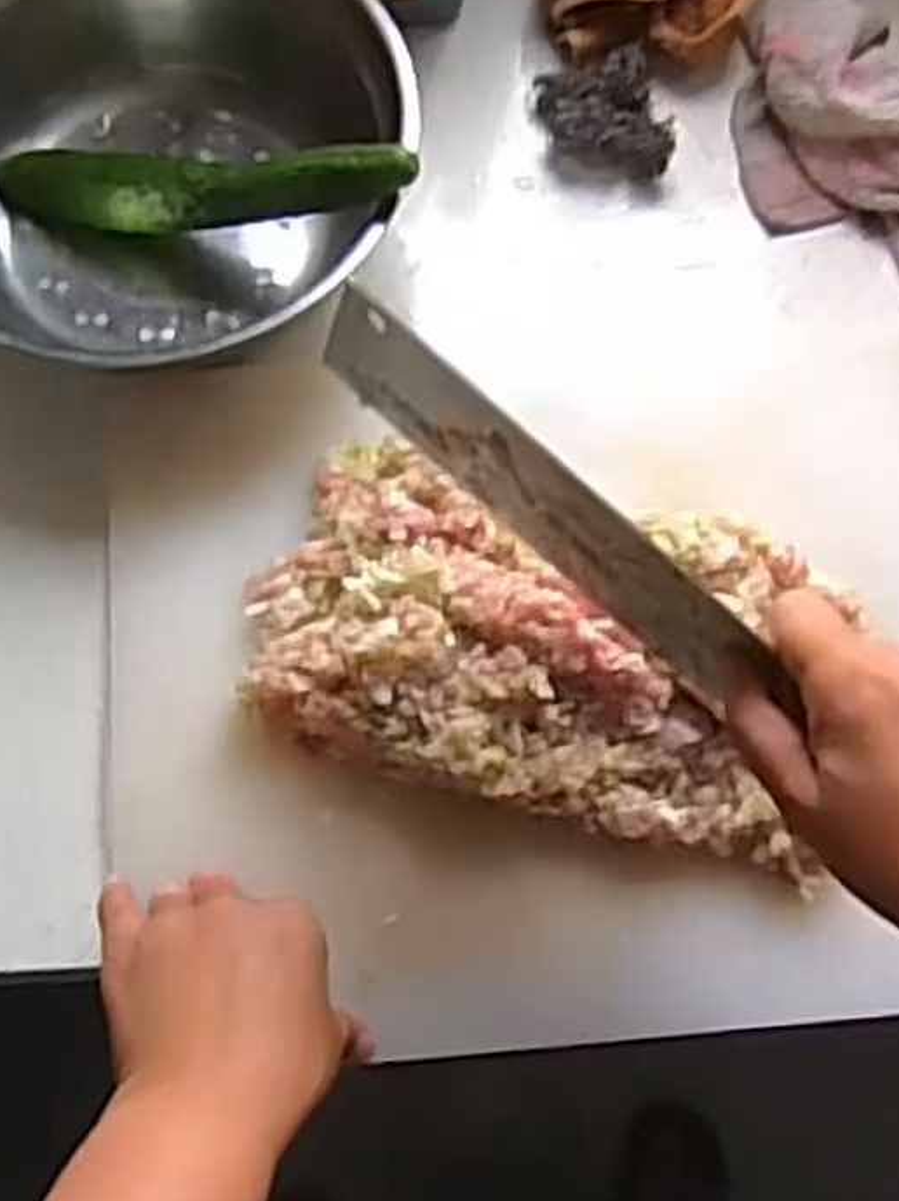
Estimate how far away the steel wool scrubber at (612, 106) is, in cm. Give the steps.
Edges: (535, 120), (672, 120)
True span ≈ 7.2 cm
Apparent span = 672 - 535 = 137 px
Focal length ≈ 1290 px
Depth = focal length * true span / apparent span = 1290 * 7.2 / 137 = 67.8 cm
